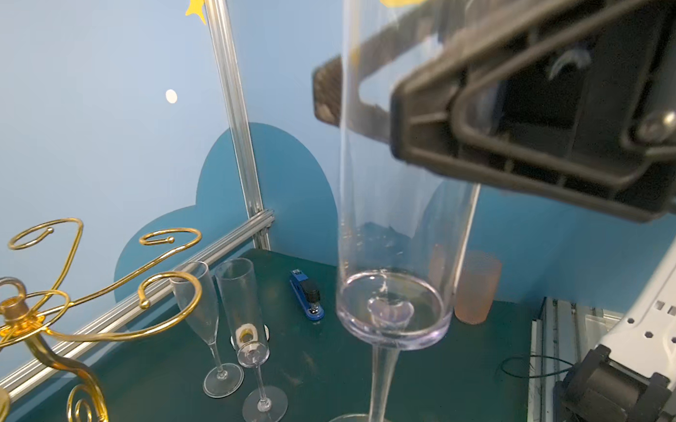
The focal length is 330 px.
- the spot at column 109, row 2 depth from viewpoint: 0.582 metres
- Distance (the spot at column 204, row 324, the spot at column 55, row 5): 0.502 metres
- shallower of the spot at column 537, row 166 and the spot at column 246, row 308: The spot at column 537, row 166
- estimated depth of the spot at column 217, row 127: 0.818 metres
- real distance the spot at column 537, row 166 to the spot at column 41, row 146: 0.661 metres
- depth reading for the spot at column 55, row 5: 0.513 metres
